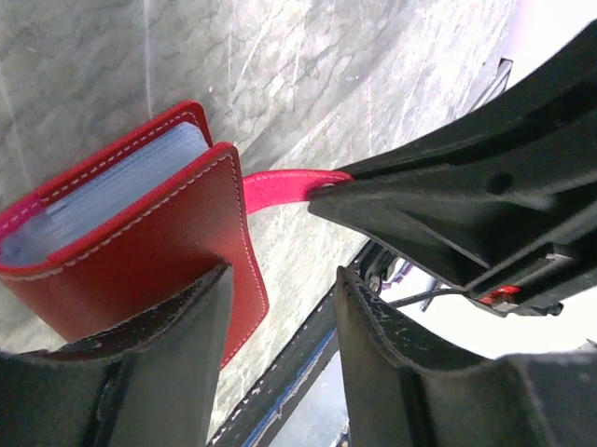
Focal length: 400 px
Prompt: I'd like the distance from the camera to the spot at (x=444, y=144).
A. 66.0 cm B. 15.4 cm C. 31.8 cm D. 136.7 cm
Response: B

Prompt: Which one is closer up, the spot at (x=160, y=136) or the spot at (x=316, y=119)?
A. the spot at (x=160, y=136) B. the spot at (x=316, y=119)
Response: A

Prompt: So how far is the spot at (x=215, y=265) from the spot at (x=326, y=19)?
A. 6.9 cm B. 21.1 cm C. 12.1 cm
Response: C

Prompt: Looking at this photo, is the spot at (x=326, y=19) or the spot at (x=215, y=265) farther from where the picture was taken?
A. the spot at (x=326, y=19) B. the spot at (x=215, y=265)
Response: A

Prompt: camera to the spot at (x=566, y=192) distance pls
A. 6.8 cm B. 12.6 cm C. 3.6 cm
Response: B

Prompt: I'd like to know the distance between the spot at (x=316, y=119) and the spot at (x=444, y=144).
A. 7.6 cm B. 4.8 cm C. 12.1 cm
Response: A

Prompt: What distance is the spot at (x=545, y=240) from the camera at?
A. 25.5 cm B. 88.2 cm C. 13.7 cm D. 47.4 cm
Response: C

